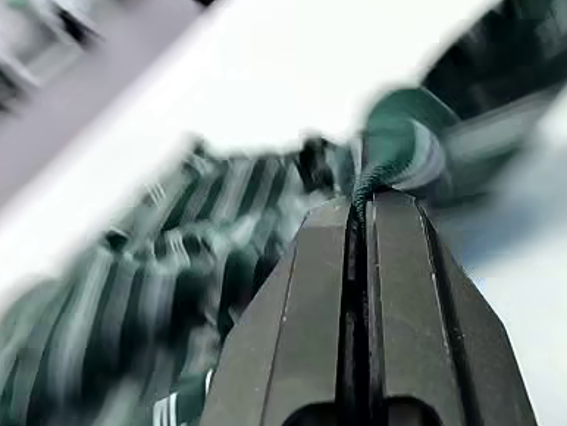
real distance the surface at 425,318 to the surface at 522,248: 0.181 metres
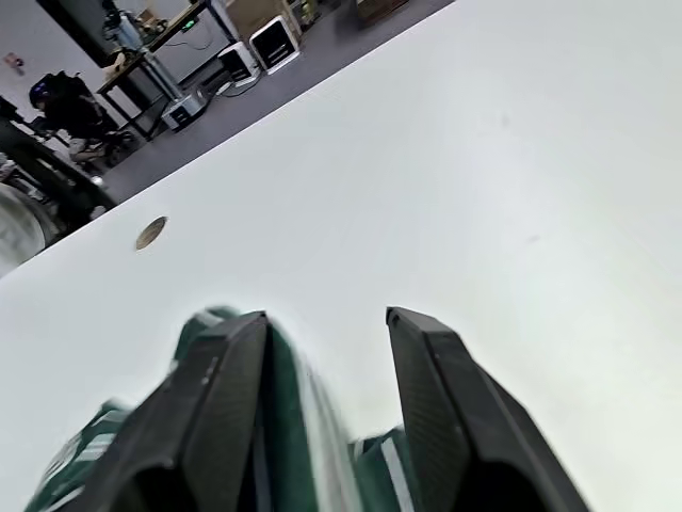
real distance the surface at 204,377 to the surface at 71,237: 0.558 metres
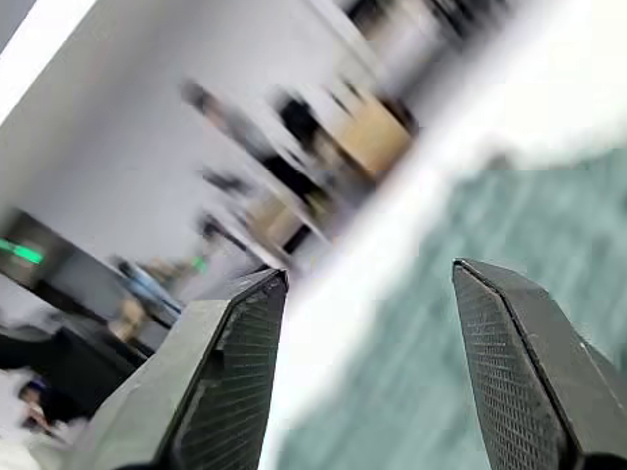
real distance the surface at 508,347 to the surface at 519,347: 0.004 metres
